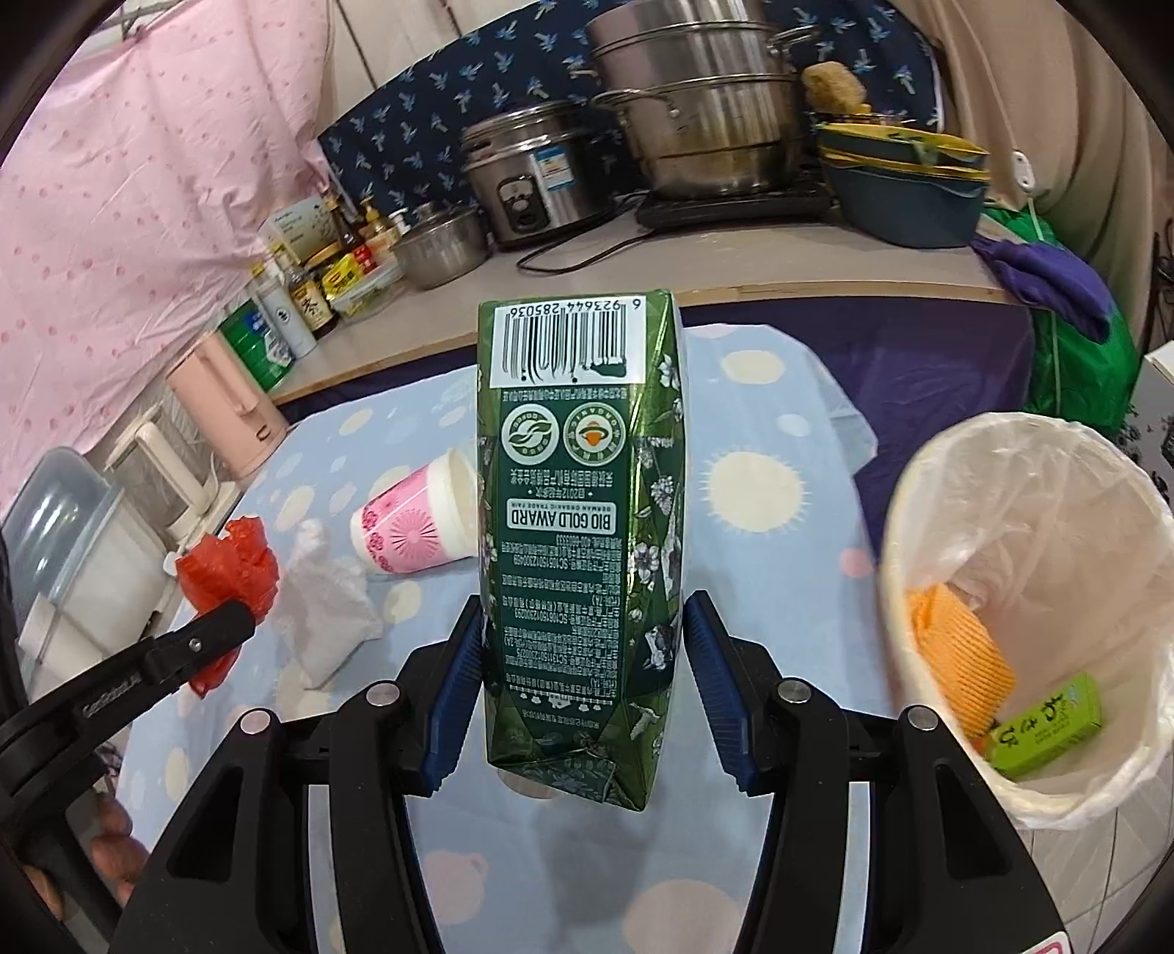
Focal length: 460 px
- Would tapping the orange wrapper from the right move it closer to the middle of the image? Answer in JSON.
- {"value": "yes"}
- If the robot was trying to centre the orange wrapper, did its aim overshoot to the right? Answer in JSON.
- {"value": "no"}
